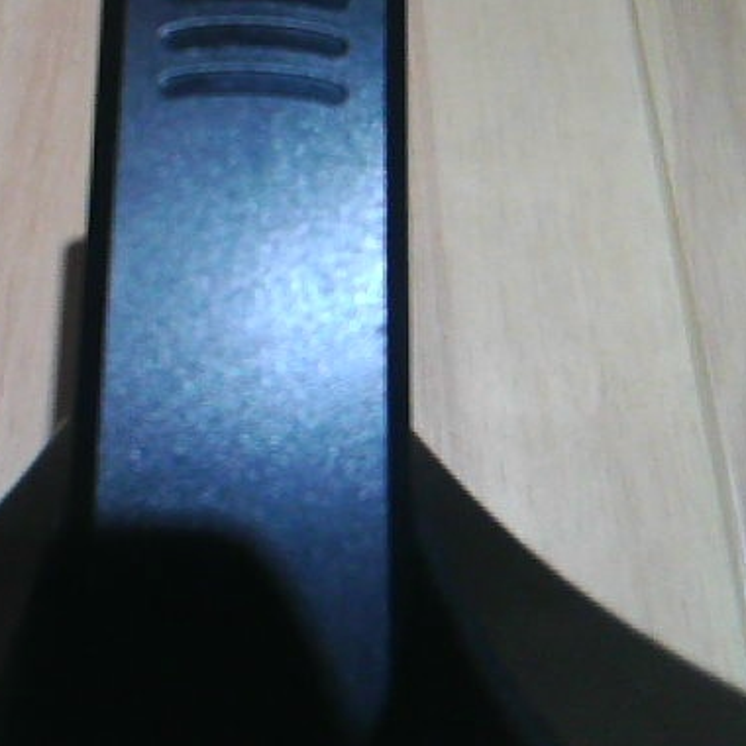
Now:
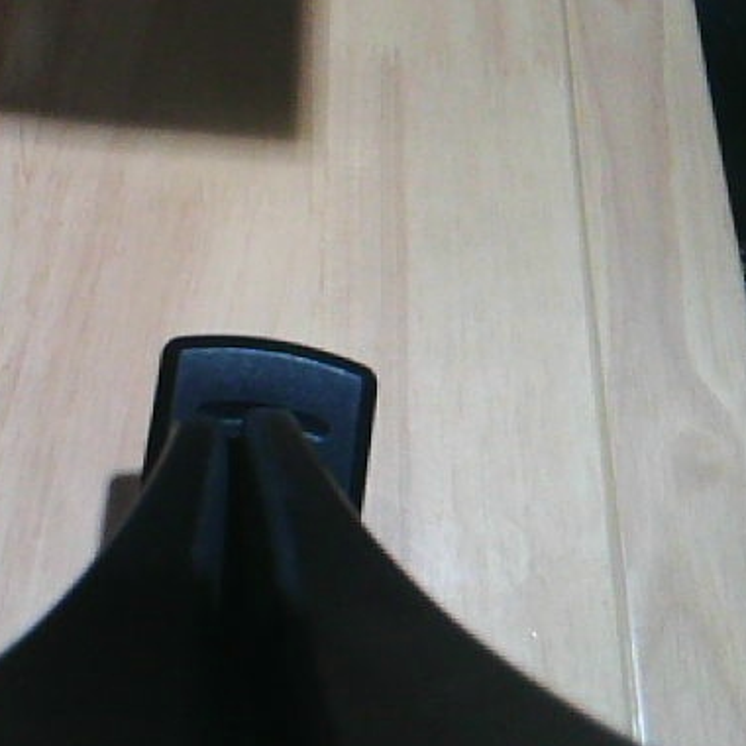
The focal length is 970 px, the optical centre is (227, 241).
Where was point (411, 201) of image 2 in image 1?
out of view
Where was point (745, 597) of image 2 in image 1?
out of view
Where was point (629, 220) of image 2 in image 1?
out of view
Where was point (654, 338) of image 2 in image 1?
[725, 127]
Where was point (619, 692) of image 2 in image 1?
[719, 530]
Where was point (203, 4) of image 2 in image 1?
out of view
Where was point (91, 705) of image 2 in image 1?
on the gripper
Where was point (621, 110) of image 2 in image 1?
out of view
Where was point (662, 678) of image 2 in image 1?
out of view
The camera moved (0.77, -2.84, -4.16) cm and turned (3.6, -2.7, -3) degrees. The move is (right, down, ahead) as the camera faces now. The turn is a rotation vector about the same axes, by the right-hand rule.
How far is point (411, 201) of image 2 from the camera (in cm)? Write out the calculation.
Same point in image 1: out of view, so can't triangulate
Depth ≈ 25.1 cm
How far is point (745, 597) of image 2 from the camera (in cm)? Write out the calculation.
Same point in image 1: out of view, so can't triangulate
Depth ≈ 20.6 cm
